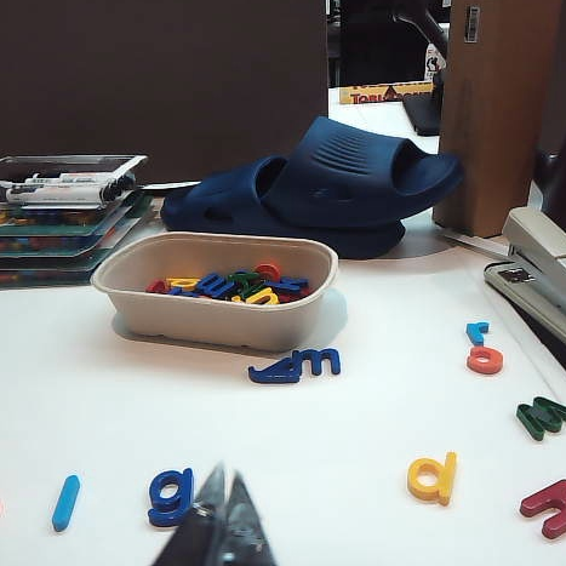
[request] Would 0.2 meters of travel straight ahead put the fingertips short of the dark blue slipper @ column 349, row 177? (Y/N)
[reply] Y
[request] To bring the stapler over to the dark blue slipper, does the robot need to move it down or up in the image?
[reply] up
[request] Looking at the image, is the stapler to the left or to the right of the gripper's fingertips?
[reply] right
[request] Quick one: left or right to back the gripper off from the dark blue slipper?
[reply] left
